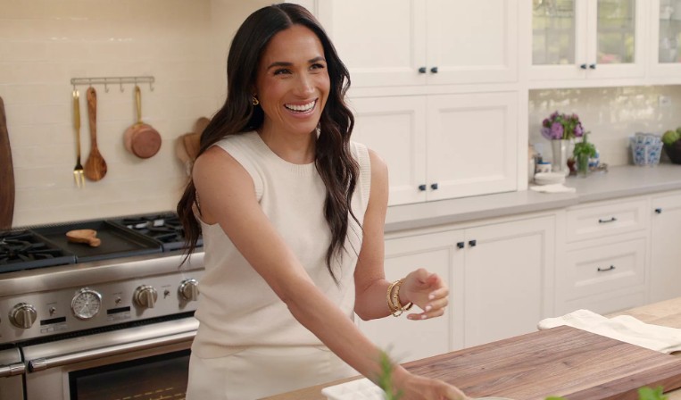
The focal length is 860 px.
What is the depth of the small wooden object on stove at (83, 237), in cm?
297.3
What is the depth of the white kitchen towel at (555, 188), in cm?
393.9
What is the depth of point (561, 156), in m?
4.406
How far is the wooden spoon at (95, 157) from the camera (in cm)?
335.9
